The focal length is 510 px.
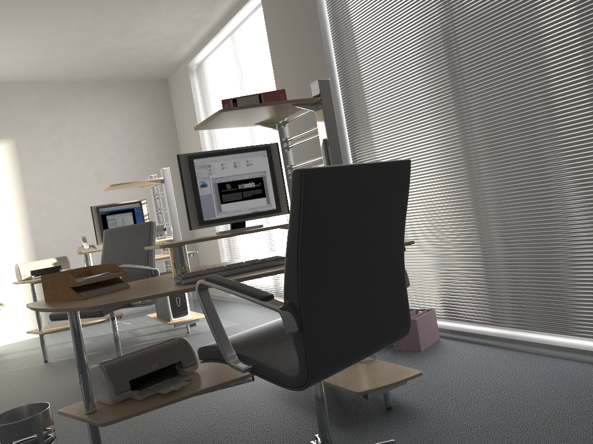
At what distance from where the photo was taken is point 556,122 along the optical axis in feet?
8.16

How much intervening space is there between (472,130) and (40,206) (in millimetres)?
5128

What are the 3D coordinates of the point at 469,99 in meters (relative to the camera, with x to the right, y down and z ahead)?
(0.98, -0.69, 2.90)

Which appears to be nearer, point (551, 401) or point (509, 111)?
point (551, 401)

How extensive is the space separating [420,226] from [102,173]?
14.8 ft

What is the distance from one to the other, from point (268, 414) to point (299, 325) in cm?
128

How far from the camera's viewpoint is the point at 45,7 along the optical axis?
171 inches

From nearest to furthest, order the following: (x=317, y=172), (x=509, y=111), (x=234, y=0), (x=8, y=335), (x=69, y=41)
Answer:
(x=317, y=172) → (x=509, y=111) → (x=234, y=0) → (x=69, y=41) → (x=8, y=335)

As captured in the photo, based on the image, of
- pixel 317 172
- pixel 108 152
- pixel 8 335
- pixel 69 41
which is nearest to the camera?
pixel 317 172

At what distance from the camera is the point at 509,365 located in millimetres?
2576

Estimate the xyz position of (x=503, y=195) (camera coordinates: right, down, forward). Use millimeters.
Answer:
(1130, -147, 2804)

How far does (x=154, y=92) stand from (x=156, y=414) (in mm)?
5099

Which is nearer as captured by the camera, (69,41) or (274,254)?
(274,254)

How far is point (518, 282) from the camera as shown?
281 centimetres

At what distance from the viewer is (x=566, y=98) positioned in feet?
7.96

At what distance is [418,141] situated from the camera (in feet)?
10.8

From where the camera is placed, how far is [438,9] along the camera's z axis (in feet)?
9.82

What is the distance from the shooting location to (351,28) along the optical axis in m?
3.67

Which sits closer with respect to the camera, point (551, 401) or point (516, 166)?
point (551, 401)

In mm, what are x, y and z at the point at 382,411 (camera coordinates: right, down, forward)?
(382, 842, 2279)

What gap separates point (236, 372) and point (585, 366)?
1.62m

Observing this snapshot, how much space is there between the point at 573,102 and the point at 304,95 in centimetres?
221

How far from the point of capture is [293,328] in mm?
1348
